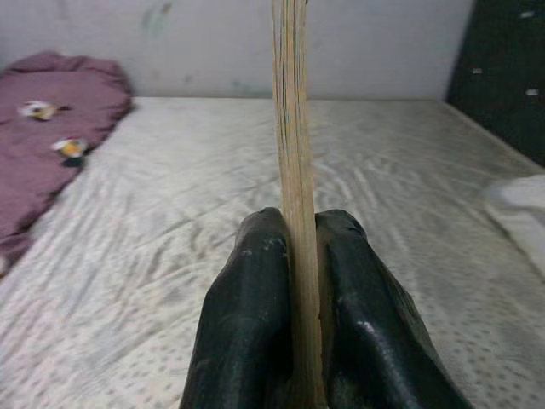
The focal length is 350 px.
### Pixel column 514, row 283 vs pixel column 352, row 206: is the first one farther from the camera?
No

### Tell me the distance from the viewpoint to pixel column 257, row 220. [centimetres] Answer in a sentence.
That's 8.3 cm.

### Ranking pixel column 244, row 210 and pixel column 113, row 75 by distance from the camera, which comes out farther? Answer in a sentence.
It's pixel column 113, row 75.

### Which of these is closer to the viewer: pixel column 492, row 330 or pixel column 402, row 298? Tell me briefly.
Going with pixel column 402, row 298.

